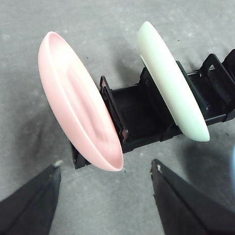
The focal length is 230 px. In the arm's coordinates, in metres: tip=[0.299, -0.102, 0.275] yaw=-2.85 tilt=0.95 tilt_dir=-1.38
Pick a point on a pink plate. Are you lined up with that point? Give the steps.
Pink plate: pixel (80, 103)
Going straight down, the gripper lands at: (85, 231)
Offset right in the image ≈ -0.018 m
Offset up in the image ≈ 0.172 m
Image right, in the arm's axes = (cos(yaw), sin(yaw)) = (cos(-2.85), sin(-2.85)) = (-0.958, -0.287)
Image up, in the arm's axes = (-sin(yaw), cos(yaw)) = (0.287, -0.958)
Move = offset right × image right + offset up × image up = -0.018 × (-0.958, -0.287) + 0.172 × (0.287, -0.958) = (0.067, -0.160) m
Goal = tip + move = (0.299, -0.102) + (0.067, -0.160) = (0.366, -0.262) m
Length of the move = √(0.067² + (-0.160)²) = 0.173 m
Lined up (within 0.02 m)? 0.173 ≥ 0.02, so no
